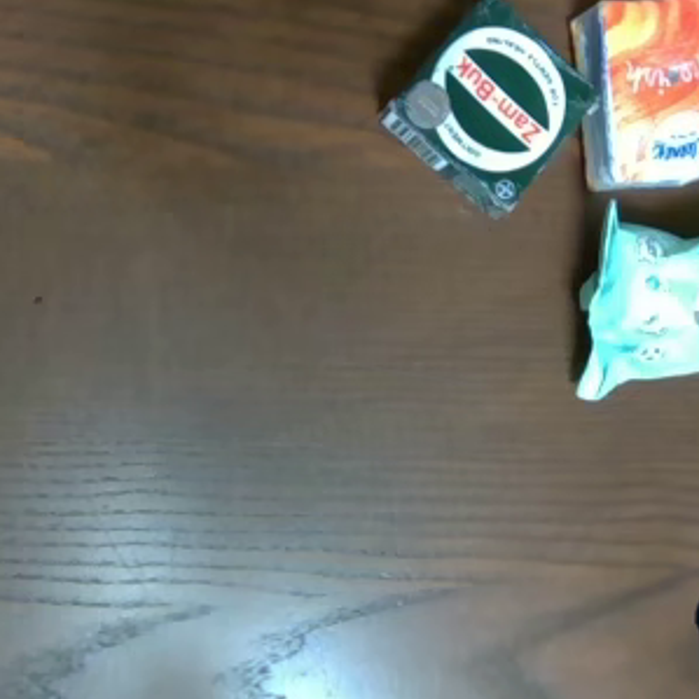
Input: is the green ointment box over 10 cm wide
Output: no
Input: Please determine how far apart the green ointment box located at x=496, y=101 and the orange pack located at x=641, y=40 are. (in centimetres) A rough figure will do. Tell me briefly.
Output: 6 cm
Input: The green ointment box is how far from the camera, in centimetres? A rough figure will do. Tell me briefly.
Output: 30 cm or so.
